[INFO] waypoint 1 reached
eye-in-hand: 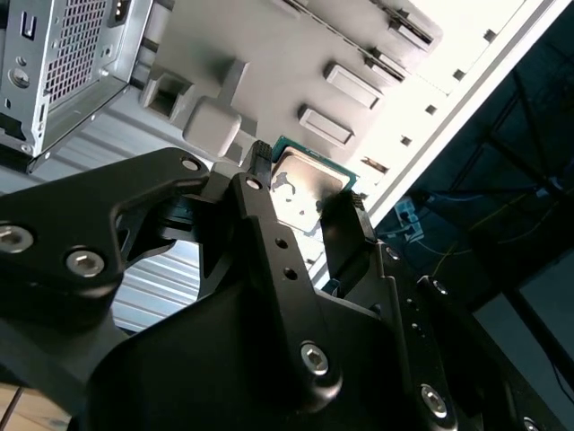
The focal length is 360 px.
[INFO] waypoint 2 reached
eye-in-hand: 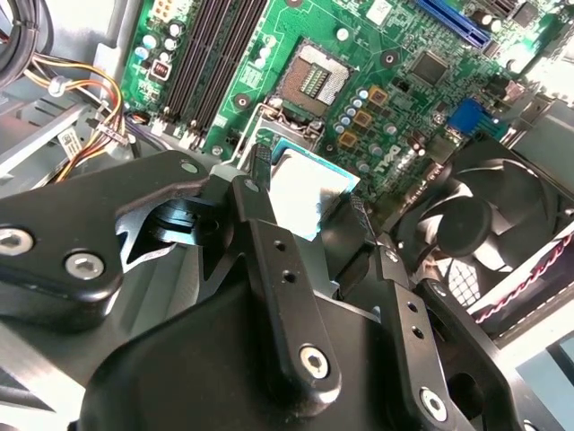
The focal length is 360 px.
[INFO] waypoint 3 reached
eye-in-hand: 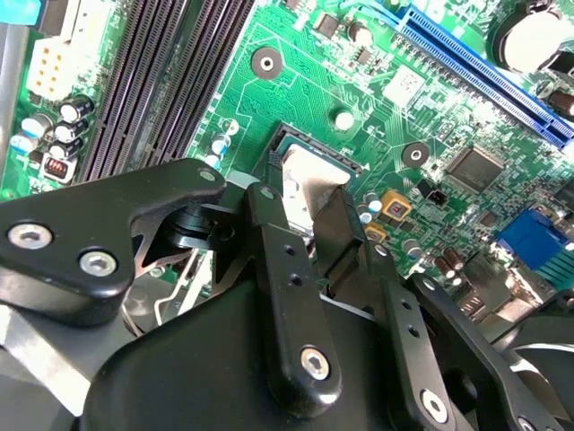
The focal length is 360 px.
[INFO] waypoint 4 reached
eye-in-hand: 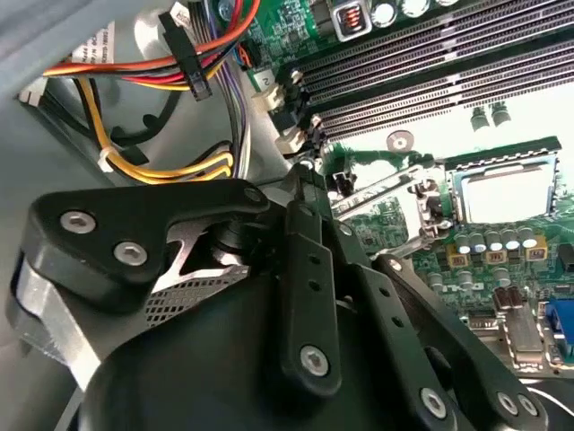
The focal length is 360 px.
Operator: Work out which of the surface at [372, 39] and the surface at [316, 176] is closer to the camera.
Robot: The surface at [372, 39].
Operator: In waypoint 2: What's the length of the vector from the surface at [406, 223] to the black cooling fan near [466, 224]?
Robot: 5.3 cm.
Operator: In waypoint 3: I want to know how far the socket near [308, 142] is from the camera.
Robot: 15.0 cm.
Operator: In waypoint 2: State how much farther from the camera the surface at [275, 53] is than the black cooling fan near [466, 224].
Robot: 4.0 cm.
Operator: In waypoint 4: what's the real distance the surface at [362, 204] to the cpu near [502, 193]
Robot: 6.0 cm.
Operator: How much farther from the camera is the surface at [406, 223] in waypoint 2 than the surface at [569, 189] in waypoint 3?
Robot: 8.4 cm.
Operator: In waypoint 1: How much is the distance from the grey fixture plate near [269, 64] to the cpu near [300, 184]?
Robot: 22.2 cm.
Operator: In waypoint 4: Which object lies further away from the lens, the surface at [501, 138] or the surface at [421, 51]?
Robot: The surface at [501, 138].
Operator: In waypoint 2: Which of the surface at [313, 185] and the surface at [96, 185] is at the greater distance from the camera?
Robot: The surface at [313, 185].
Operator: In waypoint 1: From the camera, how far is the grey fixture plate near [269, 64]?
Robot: 32.9 cm.
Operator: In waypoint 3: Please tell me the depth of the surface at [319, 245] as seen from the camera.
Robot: 14.5 cm.
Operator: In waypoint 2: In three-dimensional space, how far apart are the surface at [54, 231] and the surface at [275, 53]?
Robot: 20.9 cm.
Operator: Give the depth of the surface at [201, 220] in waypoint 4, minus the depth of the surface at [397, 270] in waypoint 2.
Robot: -2.2 cm.
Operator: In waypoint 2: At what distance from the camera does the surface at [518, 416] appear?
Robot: 8.0 cm.
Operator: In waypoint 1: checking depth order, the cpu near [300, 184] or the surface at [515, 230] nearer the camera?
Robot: The cpu near [300, 184].
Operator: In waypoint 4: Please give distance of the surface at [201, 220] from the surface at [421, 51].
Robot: 9.1 cm.
